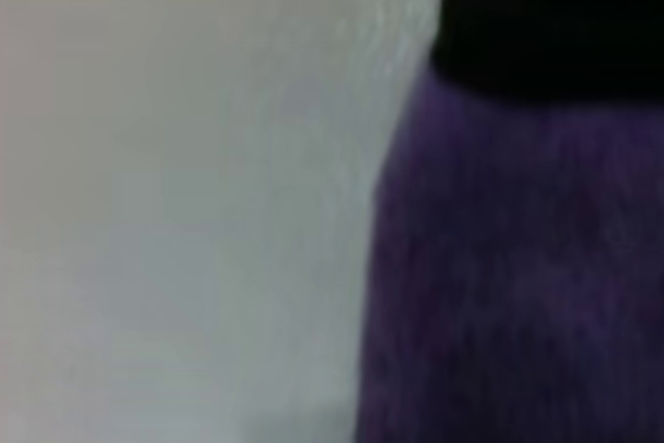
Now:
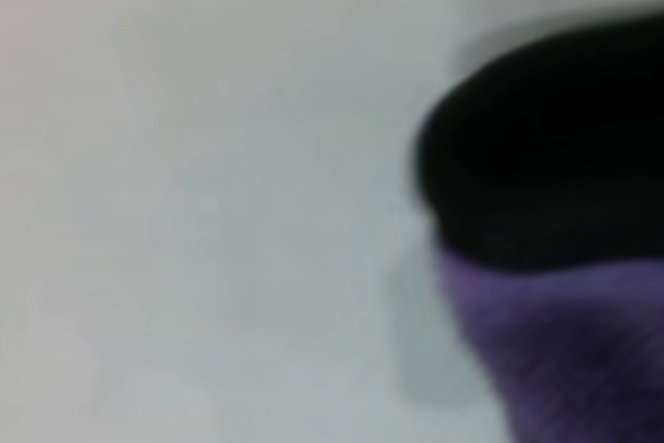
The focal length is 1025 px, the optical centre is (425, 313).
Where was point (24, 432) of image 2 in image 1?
[77, 327]
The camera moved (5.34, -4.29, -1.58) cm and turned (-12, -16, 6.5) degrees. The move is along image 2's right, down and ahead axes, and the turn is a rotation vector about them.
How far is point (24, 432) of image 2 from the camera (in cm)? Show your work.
In image 1: (77, 327)
Lens distortion: small
Without the rotation = (77, 327) rotated by (12, 16, -6.5) degrees = (365, 136)
Disparity in x = 365 - 24 = 341 px
Pixels from centre = 365 - 425 = -60 px
Depth = (focal length * move right - pixels from centre * move ahead) / disparity = (1025 * 5.34 - (-60) * (-1.58)) / 341 = (5473.5 - 94.8) / 341 = 5378.7 / 341 = 15.8 cm
